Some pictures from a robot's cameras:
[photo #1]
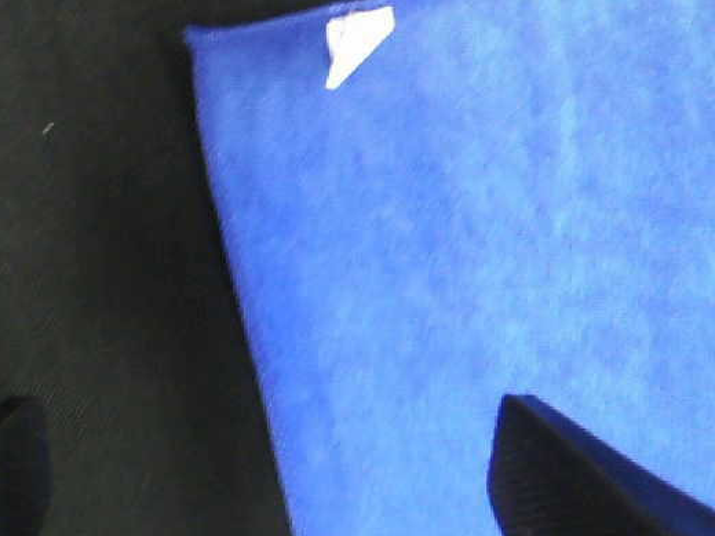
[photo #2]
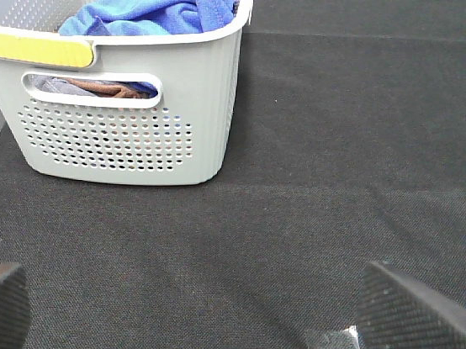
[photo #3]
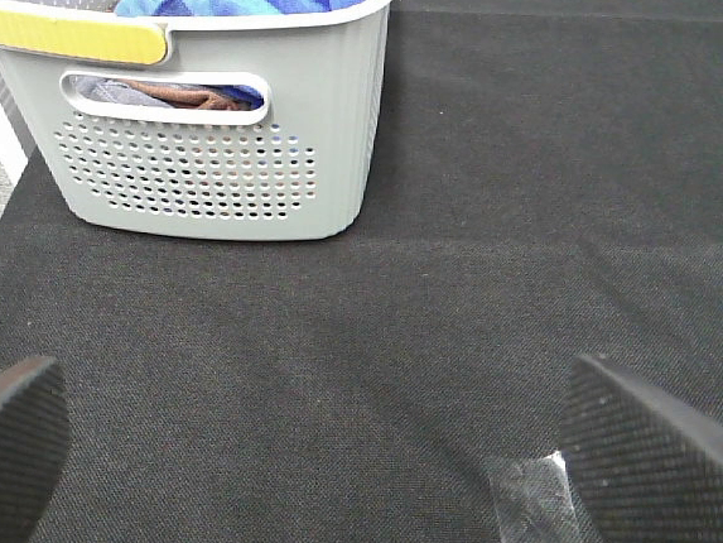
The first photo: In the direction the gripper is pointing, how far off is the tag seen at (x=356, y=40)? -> about 6.9 inches
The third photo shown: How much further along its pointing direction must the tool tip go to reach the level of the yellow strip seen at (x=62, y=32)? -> about 9.7 inches
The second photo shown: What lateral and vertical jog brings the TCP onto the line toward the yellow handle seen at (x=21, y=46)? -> left: 5.2 inches, up: 2.2 inches
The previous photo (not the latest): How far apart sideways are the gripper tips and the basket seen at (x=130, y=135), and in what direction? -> left: 2.3 inches
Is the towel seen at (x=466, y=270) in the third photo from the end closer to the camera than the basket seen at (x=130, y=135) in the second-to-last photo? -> yep
